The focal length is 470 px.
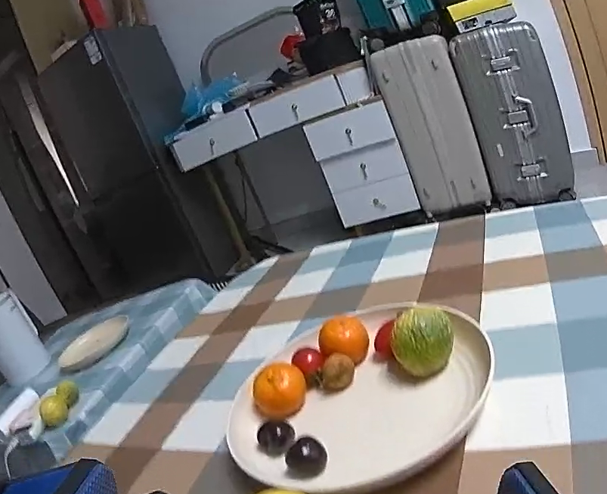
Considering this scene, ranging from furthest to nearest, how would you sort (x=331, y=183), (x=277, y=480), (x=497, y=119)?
1. (x=331, y=183)
2. (x=497, y=119)
3. (x=277, y=480)

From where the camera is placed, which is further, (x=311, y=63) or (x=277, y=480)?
(x=311, y=63)

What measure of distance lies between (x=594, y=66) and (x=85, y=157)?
2.654m

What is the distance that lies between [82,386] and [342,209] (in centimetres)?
143.7

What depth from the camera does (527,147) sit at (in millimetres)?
1641

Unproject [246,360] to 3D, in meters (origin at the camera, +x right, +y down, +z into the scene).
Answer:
(-0.060, 0.117, 0.472)

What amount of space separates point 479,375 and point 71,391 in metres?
0.752

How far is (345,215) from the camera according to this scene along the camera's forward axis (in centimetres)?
206.0

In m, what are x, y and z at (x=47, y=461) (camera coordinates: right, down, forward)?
(-0.475, 0.369, 0.686)

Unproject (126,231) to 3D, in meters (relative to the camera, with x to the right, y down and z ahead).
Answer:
(-0.965, -0.110, 2.427)

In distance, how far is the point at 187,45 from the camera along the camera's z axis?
7.960 ft

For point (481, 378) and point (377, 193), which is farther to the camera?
point (377, 193)

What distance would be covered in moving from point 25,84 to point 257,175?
154.4 centimetres

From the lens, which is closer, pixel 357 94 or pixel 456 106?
pixel 456 106

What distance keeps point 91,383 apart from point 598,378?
85.6 cm

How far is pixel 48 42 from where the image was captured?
2269 mm

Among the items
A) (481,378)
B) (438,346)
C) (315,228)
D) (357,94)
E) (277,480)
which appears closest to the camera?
(277,480)

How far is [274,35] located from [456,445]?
7.757ft

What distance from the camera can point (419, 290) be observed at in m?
0.467

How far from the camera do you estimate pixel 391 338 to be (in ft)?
1.098

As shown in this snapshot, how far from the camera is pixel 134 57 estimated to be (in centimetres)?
216.9

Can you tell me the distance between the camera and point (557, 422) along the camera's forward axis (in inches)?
9.37

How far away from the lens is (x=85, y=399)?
2.509 feet
